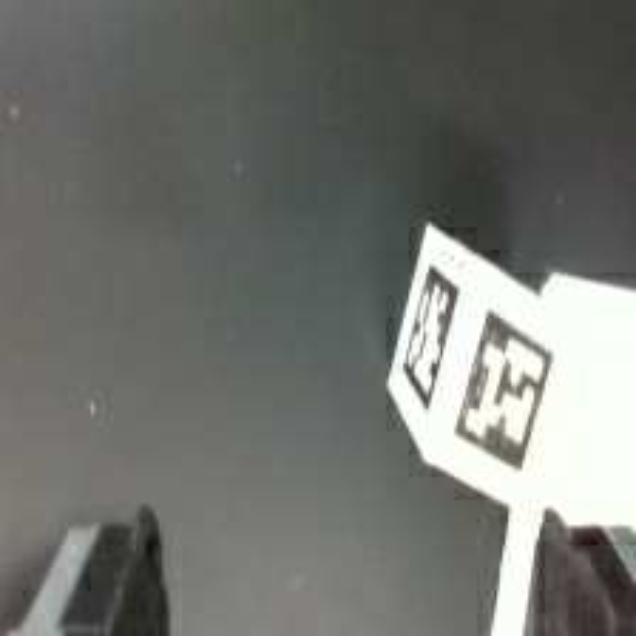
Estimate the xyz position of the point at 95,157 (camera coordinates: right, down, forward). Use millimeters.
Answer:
(-59, -23, 116)

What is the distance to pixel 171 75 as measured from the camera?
11.6 centimetres

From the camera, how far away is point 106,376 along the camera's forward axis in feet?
0.41

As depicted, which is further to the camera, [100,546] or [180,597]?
[180,597]

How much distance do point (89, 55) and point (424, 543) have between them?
12.6cm

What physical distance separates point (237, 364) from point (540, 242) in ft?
0.31

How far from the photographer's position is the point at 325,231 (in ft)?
0.42

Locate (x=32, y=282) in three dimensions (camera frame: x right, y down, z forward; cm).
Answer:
(-7.6, -0.4, 11.8)

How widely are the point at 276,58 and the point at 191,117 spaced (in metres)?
0.02

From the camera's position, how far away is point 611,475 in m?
0.16

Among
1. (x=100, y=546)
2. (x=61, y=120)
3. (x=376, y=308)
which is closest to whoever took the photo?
(x=100, y=546)

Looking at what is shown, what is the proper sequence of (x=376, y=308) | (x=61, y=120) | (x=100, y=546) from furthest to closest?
(x=376, y=308)
(x=61, y=120)
(x=100, y=546)

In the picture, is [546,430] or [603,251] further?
[603,251]

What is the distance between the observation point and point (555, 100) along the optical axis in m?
0.13

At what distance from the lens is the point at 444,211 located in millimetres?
133

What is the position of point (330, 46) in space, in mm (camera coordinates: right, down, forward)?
(2, -41, 122)

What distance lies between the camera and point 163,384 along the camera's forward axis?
0.418 ft

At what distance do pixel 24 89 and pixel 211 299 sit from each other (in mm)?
54

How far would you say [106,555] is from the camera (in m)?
0.07

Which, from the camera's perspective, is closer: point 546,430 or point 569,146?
point 546,430

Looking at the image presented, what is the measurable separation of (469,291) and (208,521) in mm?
84

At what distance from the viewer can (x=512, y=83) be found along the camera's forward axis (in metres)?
0.13

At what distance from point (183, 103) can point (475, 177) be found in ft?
0.28
